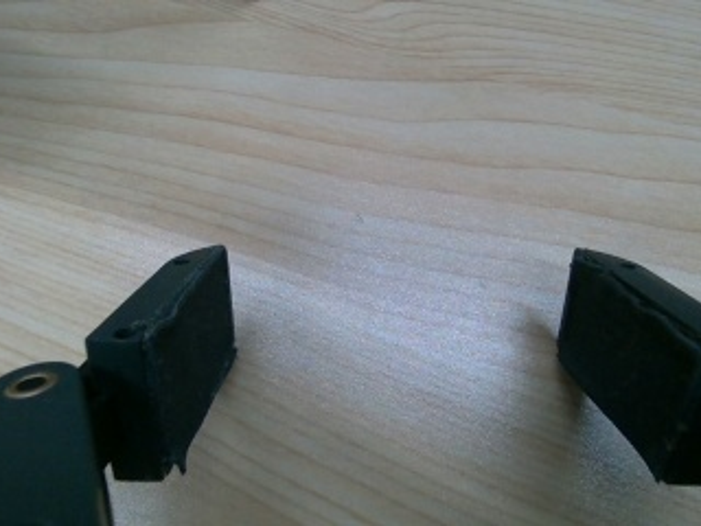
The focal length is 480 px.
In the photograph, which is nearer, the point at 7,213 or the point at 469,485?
the point at 469,485

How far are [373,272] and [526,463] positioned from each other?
0.05 m

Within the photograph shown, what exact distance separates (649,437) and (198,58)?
150mm

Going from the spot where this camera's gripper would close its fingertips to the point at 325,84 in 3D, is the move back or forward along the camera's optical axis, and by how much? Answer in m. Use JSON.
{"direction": "forward", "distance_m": 0.030}

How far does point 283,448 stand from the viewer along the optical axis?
0.10m

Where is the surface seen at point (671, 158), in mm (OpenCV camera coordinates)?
(89, -29, 129)

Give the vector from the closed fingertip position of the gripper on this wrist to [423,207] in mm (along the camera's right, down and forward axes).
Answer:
(8, -21, 10)

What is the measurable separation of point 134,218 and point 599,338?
108 mm

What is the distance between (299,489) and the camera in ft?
0.30

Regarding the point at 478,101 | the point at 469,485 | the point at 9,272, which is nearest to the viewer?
the point at 469,485

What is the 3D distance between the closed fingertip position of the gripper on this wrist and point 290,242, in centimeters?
2.8

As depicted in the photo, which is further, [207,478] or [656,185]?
[656,185]

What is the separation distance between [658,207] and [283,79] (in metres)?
0.11

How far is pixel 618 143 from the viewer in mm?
132

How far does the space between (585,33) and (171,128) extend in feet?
0.44

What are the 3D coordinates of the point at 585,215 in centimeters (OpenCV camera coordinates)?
(6.0, -1.2, 12.1)

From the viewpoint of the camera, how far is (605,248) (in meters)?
0.12

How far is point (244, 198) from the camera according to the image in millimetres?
123

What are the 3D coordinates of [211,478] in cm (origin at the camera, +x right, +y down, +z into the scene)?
(-2.7, 4.2, 9.3)

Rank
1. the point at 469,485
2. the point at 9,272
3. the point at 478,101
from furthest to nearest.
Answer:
the point at 478,101 > the point at 9,272 > the point at 469,485

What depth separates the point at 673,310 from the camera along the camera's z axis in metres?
0.07

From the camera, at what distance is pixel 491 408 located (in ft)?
0.32

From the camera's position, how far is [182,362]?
0.231 ft

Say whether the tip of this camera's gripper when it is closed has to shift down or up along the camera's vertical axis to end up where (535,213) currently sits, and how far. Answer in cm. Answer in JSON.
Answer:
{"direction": "up", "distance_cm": 1.9}

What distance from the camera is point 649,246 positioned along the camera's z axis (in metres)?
0.12

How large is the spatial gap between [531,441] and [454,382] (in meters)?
0.02

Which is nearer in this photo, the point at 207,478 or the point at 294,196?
the point at 207,478
